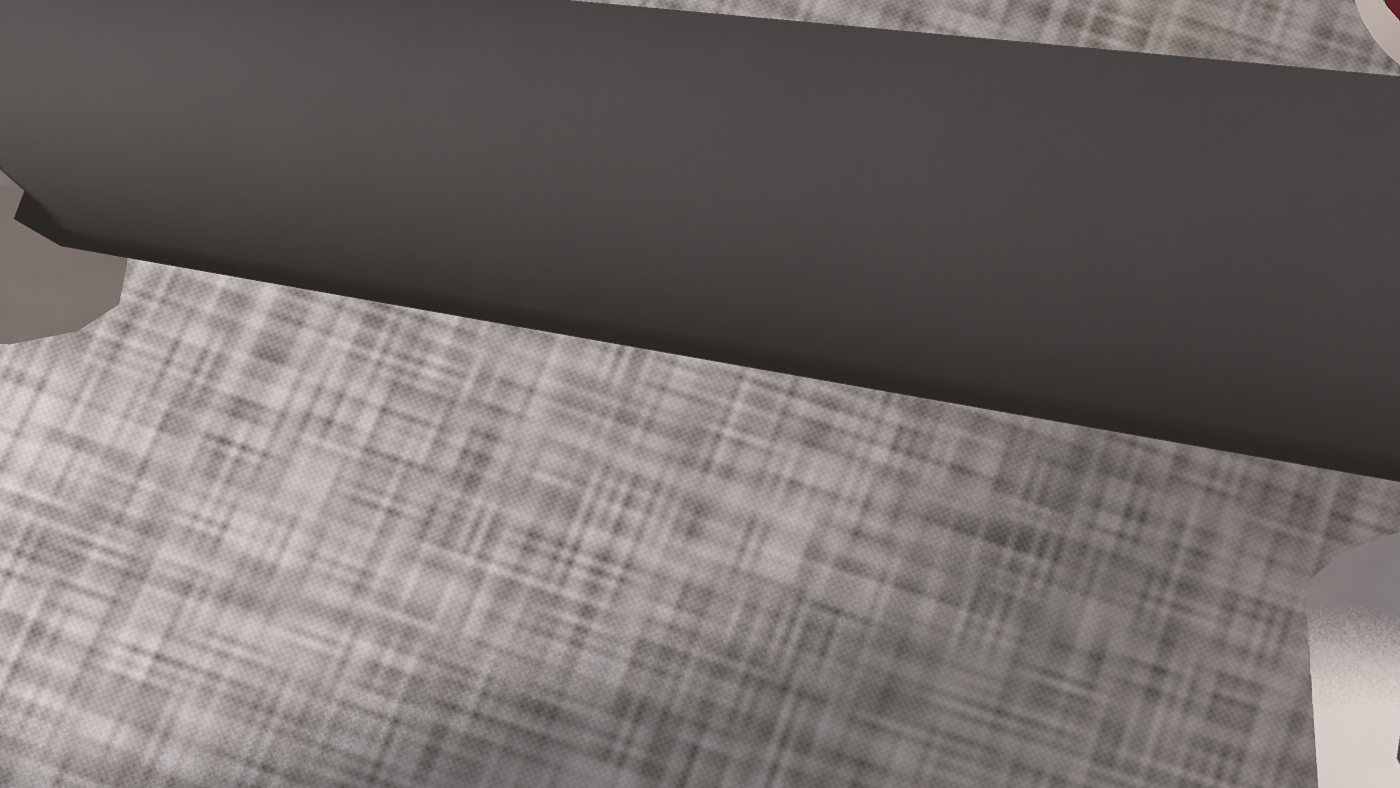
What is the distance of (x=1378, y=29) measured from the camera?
756 millimetres

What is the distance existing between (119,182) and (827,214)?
14.1 centimetres

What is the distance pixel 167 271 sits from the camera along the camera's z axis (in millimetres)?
724

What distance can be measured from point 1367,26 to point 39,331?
361mm

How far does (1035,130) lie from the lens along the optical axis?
1.288 feet

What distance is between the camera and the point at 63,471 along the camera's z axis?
2.300ft

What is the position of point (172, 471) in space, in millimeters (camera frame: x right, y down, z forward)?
(-122, 18, 702)

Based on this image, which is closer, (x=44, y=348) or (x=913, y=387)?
(x=913, y=387)

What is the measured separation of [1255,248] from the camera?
14.57 inches

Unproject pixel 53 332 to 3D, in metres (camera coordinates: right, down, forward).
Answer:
(-0.119, -0.011, 0.560)

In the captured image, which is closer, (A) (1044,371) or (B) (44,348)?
(A) (1044,371)

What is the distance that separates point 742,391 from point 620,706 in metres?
0.083

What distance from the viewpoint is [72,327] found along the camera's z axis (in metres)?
0.558

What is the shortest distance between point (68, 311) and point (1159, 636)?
0.880 ft

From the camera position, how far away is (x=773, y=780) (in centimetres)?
67.3

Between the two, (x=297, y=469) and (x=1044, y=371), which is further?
(x=297, y=469)

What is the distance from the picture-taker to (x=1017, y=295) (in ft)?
1.285

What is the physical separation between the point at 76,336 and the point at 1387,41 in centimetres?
32.9

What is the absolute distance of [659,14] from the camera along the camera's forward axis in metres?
0.445

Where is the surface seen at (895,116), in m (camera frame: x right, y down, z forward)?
(0.026, -0.037, 0.405)

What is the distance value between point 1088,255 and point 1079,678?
315mm
